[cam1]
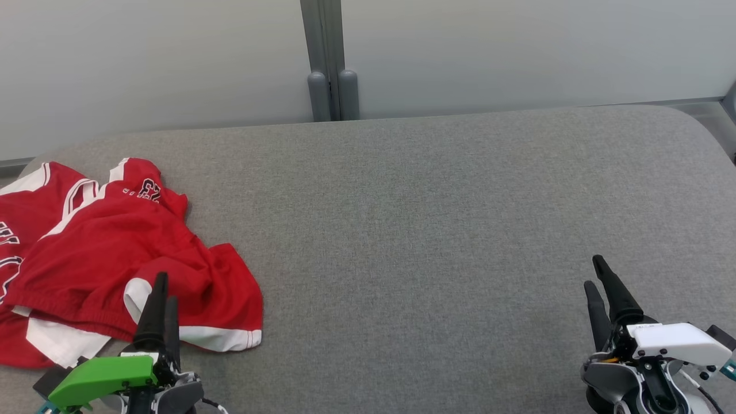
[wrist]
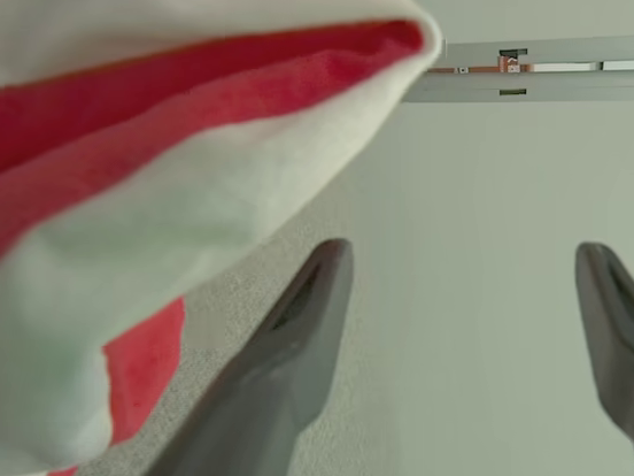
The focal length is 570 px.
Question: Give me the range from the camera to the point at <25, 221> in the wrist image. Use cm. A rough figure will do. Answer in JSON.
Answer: {"estimate_cm": 9}

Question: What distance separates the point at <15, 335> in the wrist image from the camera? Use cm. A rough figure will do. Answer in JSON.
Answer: {"estimate_cm": 10}

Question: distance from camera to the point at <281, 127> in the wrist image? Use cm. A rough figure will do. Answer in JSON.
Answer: {"estimate_cm": 8}

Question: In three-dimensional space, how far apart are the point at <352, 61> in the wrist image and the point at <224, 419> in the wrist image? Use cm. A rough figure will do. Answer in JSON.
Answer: {"estimate_cm": 5}

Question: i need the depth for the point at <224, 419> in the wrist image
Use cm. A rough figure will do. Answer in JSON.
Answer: {"estimate_cm": 7}

